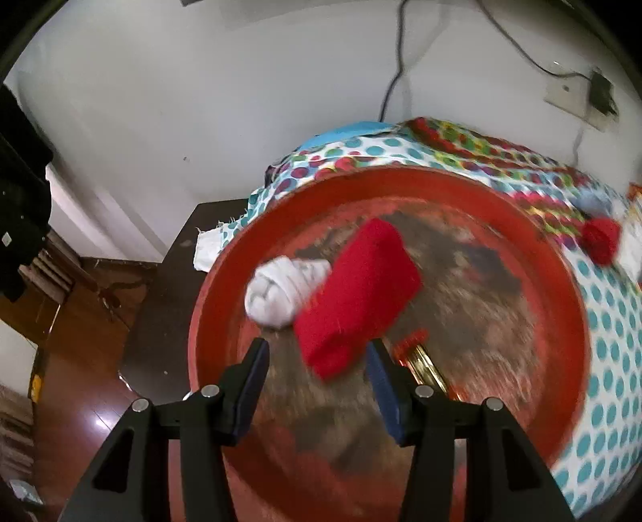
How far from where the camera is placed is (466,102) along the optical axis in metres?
0.260

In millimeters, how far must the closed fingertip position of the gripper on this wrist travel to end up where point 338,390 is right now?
60

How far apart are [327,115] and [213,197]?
382mm

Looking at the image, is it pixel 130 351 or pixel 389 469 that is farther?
pixel 130 351

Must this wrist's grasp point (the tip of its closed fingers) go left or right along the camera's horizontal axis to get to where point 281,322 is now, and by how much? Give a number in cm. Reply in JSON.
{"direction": "left", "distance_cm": 2.6}

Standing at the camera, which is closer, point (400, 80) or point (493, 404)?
point (493, 404)

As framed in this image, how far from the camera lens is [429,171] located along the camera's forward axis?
22.2 cm

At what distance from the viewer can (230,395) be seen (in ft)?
0.243

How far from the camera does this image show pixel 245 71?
296 mm

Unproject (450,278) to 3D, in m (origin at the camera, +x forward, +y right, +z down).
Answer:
(0.193, 0.117, 0.001)

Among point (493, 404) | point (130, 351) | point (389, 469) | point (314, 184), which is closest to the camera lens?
point (493, 404)

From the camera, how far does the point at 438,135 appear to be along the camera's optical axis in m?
0.295

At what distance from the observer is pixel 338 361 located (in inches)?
5.60

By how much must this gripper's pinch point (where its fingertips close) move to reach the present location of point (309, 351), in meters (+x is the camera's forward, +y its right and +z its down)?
(0.013, -0.004, 0.010)

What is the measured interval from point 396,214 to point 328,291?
0.140 metres

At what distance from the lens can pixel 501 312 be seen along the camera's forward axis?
165 mm

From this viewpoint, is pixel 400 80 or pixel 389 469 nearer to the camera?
pixel 389 469

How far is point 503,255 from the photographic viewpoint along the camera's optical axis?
0.627ft

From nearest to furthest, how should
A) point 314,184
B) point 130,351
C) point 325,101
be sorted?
point 314,184
point 325,101
point 130,351

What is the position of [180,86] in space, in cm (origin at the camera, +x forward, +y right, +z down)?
(31.9, -26.6, -37.3)

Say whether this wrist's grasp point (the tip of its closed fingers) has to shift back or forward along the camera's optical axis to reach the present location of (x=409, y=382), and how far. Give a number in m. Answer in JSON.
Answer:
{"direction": "back", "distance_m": 0.052}

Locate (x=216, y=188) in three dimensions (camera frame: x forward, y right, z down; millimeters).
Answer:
(561, -254, -224)

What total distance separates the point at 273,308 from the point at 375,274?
77mm

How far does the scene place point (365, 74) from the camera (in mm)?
276

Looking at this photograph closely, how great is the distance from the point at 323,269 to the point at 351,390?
3.79 inches

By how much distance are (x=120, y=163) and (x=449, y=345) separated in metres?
0.878

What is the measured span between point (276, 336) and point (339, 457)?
0.108 m
